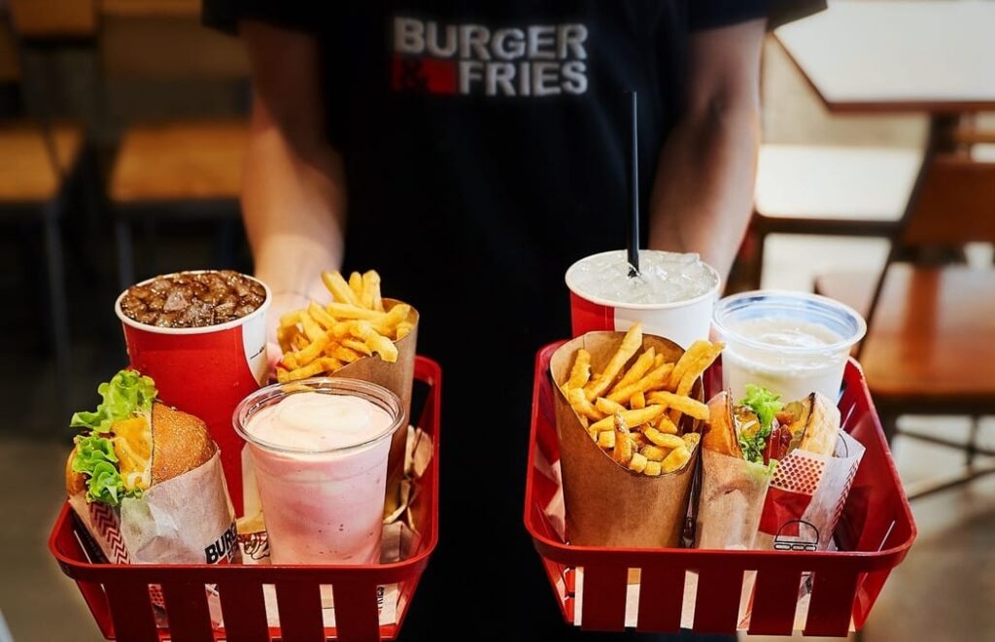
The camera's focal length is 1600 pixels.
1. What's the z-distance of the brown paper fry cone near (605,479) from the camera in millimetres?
917 mm.
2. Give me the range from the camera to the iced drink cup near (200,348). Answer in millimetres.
985 mm.
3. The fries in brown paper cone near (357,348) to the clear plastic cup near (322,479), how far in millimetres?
100 mm.
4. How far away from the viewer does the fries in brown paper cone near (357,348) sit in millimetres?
981 mm.
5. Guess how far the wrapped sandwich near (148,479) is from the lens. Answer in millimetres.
913 mm.
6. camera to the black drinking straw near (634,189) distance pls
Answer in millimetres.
1042 mm.
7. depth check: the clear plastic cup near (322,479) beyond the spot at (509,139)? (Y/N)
N.
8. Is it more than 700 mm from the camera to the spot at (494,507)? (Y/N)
Y.
